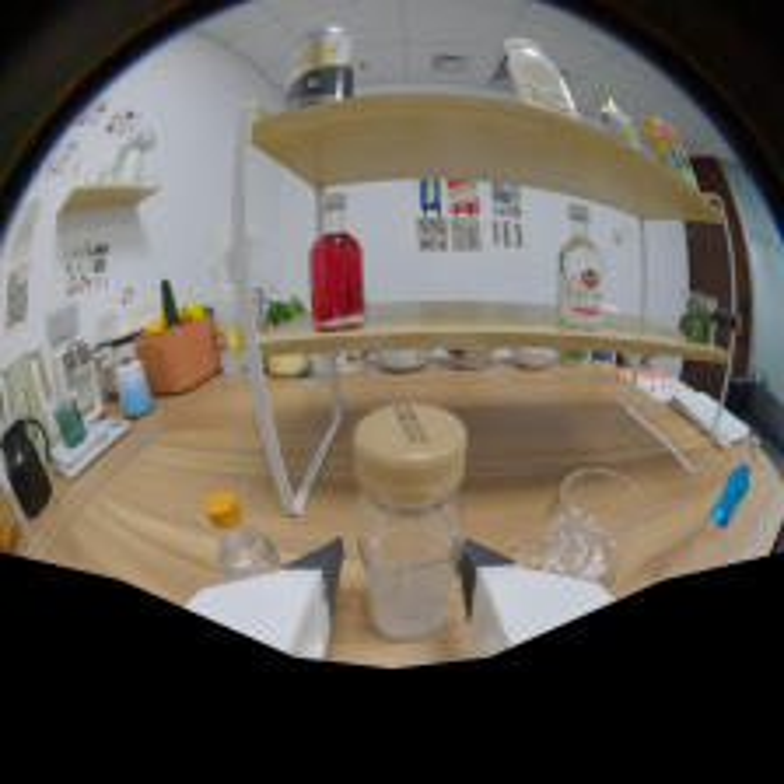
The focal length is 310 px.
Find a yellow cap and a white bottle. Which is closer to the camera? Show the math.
Yellow cap: pixel (407, 456), depth: about 8.8 cm
White bottle: pixel (225, 309), depth: about 61.0 cm
Comparison: 8.8 < 61.0
Closer to the camera: yellow cap
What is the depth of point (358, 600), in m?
0.175
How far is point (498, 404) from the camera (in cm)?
45.6
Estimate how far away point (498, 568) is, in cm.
8.8
